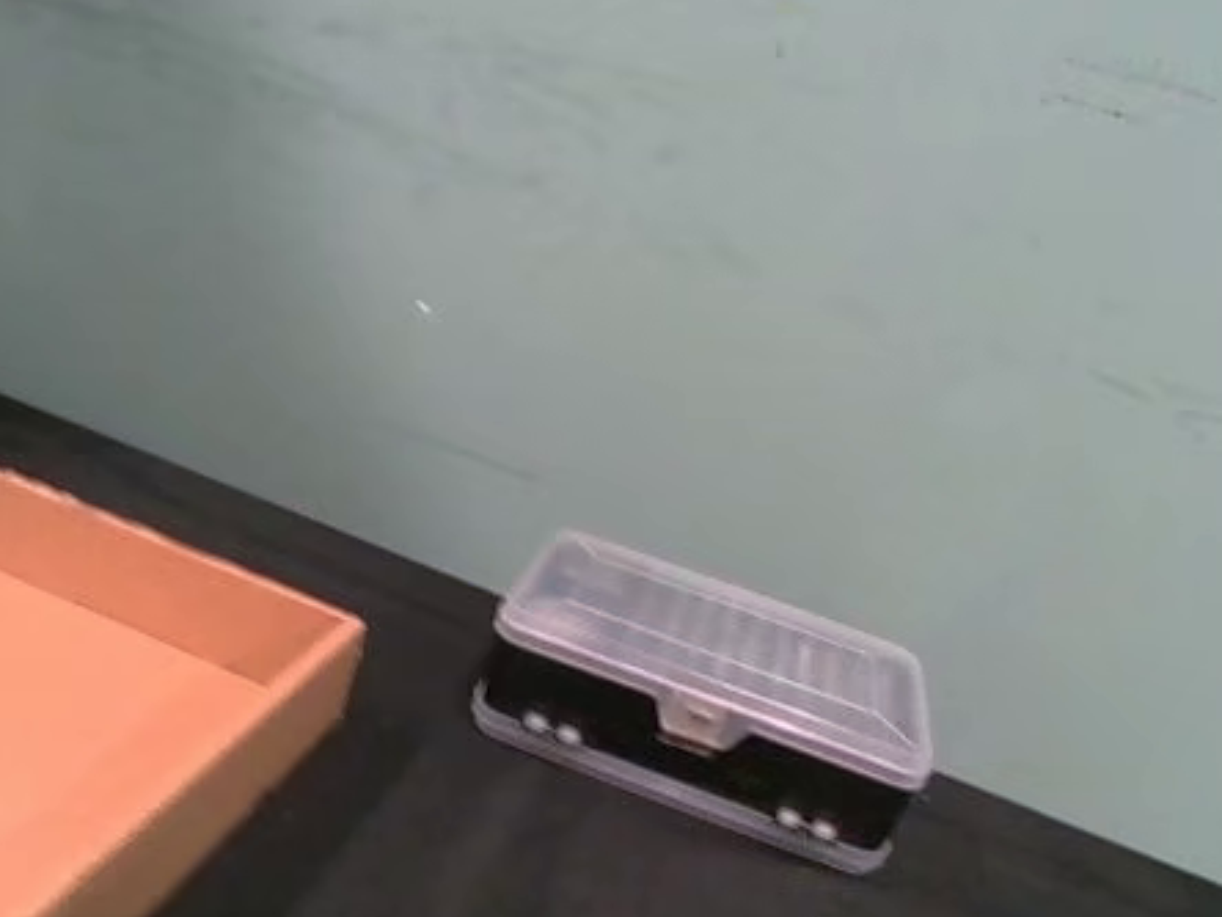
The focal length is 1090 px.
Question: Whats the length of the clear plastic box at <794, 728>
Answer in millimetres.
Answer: 152

